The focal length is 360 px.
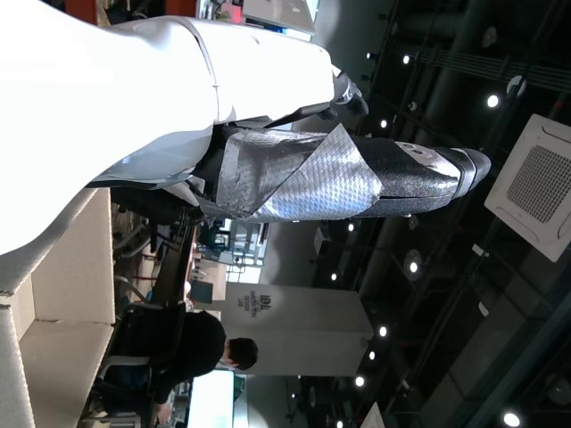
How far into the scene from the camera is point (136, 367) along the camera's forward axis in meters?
2.066

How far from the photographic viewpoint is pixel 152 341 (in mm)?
2152

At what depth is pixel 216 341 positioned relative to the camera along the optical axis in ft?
6.843

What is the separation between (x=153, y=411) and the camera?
6.569 ft

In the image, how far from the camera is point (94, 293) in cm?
43.1
